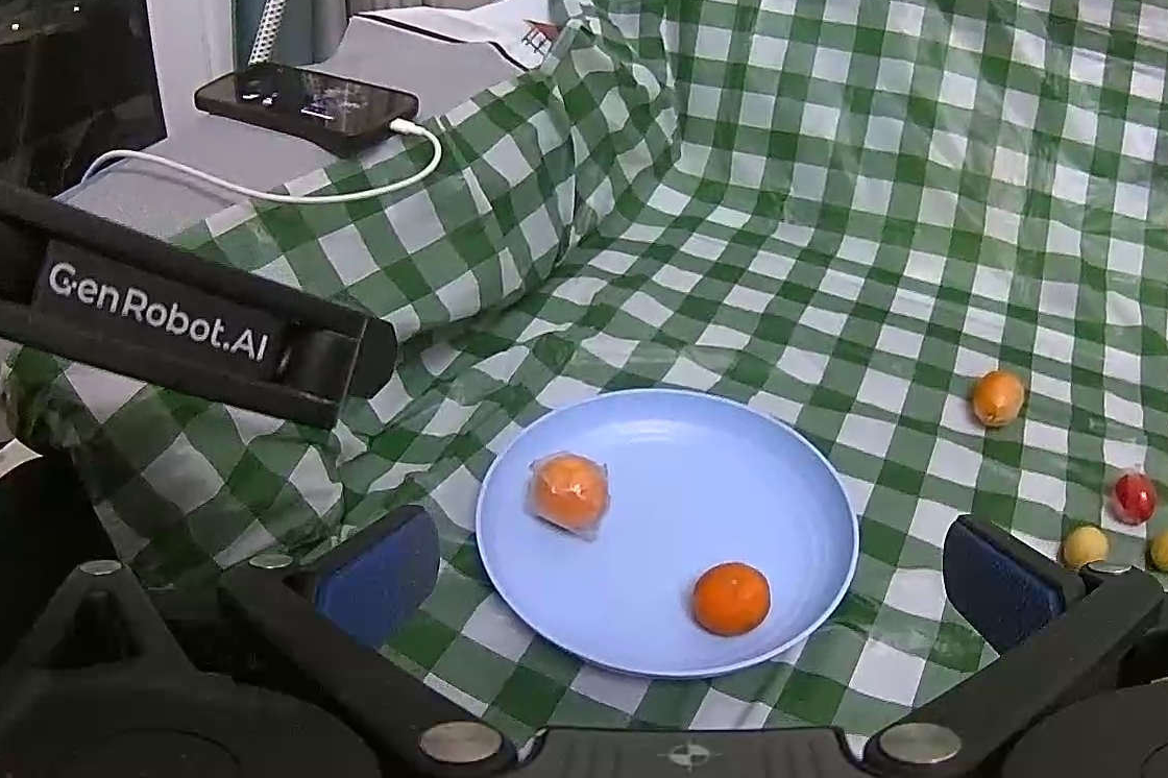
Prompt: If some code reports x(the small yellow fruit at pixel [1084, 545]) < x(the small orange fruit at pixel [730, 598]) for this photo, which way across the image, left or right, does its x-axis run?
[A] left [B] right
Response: A

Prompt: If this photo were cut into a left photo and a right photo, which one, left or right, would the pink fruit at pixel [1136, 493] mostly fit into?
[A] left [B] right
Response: B

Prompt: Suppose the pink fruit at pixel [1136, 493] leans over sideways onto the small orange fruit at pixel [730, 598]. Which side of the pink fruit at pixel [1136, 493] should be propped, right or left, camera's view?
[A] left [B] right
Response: A

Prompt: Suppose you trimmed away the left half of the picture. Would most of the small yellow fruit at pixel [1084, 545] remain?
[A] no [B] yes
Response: B

